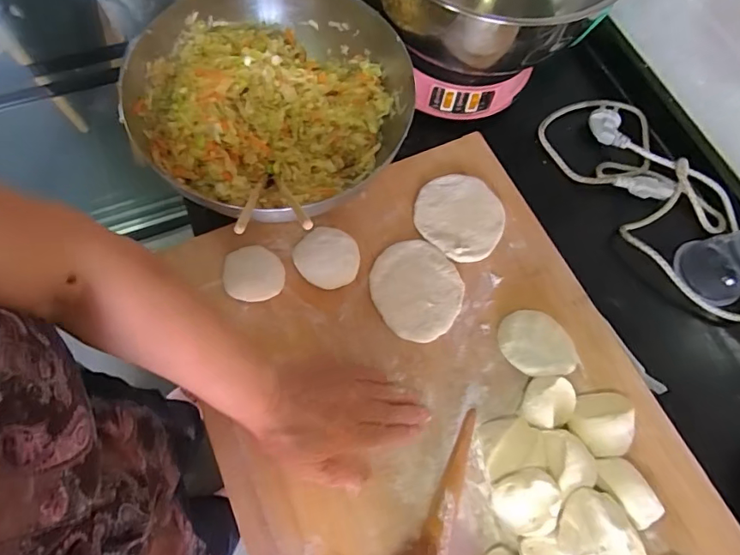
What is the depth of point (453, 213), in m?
0.527
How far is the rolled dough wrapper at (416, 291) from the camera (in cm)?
49.5
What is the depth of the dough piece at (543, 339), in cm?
46.9
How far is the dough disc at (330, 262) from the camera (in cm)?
49.8
